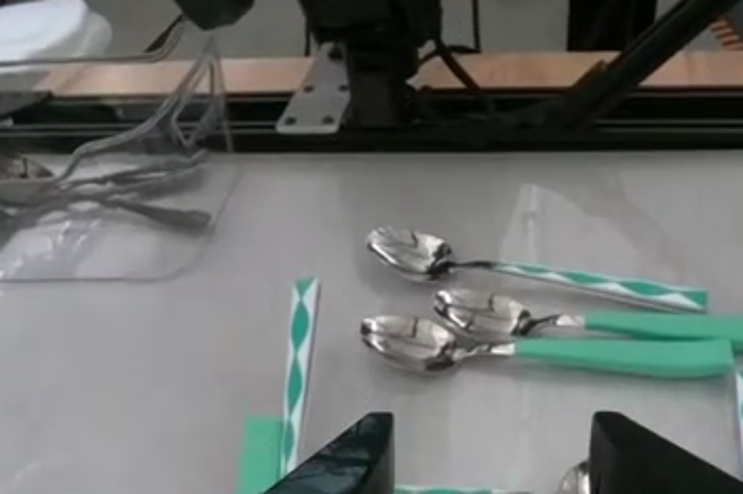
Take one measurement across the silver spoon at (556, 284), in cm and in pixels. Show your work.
Actual size ≈ 19.2 cm
Edges: (367, 245), (692, 312)
Size in pixels = √((692 − 367)² + (312 − 245)²) = 332 px
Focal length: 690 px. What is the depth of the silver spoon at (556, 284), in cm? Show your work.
Distance from the camera = focal length × actual size ÷ size in pixels = 690 × 19.2 ÷ 332 = 39.9 cm
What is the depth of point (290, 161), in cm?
53.5
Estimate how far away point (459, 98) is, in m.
0.551
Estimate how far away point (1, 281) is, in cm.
45.9
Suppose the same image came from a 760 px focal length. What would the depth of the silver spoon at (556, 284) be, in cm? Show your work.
Distance from the camera = focal length × actual size ÷ size in pixels = 760 × 19.2 ÷ 332 = 44.0 cm
